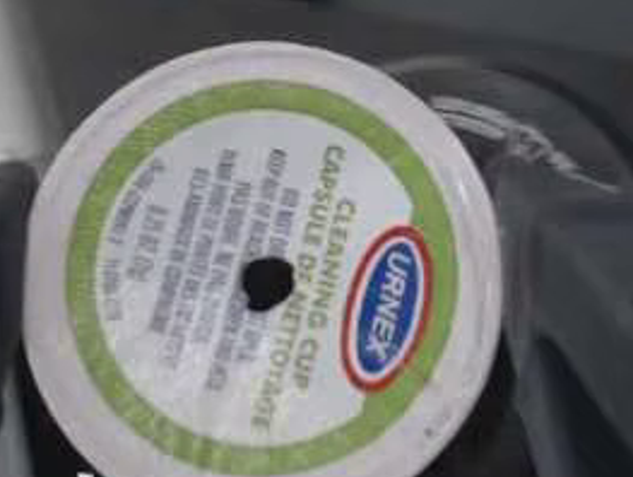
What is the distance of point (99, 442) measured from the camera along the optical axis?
0.126m

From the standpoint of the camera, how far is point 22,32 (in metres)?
0.303

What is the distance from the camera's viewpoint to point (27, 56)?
0.300 metres

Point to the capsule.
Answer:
(261, 254)

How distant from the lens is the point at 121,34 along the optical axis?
318 mm
